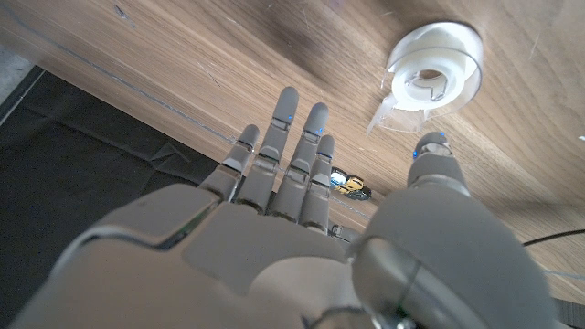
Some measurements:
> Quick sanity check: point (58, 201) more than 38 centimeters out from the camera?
yep
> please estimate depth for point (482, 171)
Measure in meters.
Approximately 0.222 meters.
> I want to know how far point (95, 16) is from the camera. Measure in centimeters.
I'd say 26.3 centimeters.
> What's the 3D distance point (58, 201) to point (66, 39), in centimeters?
About 45.0 centimeters.
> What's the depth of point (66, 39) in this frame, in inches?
Point (66, 39) sits about 13.9 inches away.
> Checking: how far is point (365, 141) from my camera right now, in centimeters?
It's roughly 26.0 centimeters from the lens.
